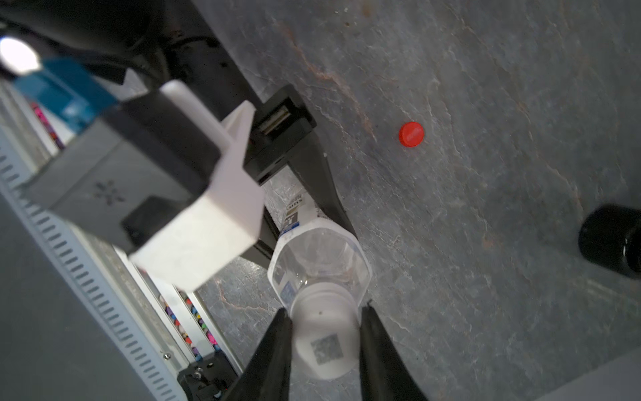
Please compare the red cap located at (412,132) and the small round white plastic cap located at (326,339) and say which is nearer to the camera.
The small round white plastic cap.
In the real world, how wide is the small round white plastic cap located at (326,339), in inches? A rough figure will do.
1 in.
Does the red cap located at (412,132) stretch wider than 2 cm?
Yes.
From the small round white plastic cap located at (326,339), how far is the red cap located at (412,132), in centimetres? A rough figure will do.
26 cm.
